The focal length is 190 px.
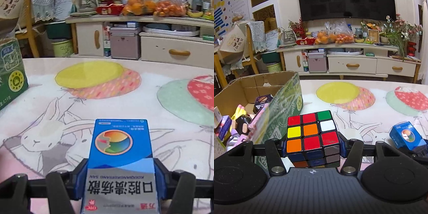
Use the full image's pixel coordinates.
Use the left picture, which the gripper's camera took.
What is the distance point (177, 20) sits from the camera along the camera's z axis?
3.348 ft

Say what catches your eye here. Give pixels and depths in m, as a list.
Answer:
- table (200, 144): 0.183 m

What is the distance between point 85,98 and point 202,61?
1.030 meters

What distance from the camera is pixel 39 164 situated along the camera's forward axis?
0.608ft

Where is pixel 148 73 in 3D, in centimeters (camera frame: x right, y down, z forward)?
(7.6, -6.1, 34.3)

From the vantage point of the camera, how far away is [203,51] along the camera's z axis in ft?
3.378

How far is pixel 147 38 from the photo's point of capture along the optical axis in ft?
3.775

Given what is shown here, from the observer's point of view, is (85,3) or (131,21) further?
(85,3)

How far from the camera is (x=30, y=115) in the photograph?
0.265m

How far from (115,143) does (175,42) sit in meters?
1.129

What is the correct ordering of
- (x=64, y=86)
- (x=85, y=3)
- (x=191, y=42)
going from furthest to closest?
(x=85, y=3)
(x=191, y=42)
(x=64, y=86)

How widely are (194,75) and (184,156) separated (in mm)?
206

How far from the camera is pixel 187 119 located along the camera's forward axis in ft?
0.725

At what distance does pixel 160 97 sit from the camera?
269 mm

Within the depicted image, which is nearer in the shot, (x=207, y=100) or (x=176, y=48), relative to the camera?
(x=207, y=100)

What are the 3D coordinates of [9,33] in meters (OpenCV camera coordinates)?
(-0.854, -0.637, 1.421)

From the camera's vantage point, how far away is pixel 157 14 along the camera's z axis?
104.7cm

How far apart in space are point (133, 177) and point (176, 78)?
0.264 m
